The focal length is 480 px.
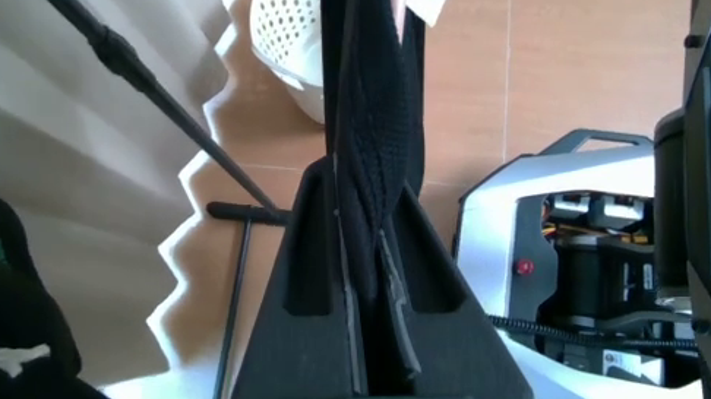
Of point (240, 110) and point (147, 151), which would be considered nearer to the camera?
point (147, 151)

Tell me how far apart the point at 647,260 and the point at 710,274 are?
24.49 inches

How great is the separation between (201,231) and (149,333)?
11.60 inches

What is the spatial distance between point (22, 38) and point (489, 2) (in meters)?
1.24

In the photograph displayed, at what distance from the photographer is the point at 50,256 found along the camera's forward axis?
0.76 meters

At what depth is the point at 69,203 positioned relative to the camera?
2.556ft

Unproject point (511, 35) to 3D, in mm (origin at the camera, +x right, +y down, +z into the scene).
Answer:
(446, -475, 1395)

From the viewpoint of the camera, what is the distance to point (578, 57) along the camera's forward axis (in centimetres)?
135.4

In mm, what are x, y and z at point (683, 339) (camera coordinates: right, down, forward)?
(585, 252, 893)

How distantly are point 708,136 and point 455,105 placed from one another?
1003 mm

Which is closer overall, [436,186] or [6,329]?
[6,329]

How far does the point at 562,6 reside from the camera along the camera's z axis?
1401mm

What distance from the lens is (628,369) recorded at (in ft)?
2.92

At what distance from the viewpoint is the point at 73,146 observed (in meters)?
0.75

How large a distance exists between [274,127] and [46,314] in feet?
3.09

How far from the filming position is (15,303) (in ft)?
1.40

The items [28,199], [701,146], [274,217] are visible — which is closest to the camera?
[701,146]

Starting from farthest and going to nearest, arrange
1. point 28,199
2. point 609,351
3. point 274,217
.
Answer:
point 274,217 > point 609,351 > point 28,199

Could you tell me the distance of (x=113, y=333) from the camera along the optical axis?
987 millimetres

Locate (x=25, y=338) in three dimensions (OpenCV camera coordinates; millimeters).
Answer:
(-309, 130, 414)

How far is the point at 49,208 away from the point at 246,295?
57.1 centimetres

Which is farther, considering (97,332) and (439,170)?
(439,170)

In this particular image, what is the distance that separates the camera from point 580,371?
2.910 ft
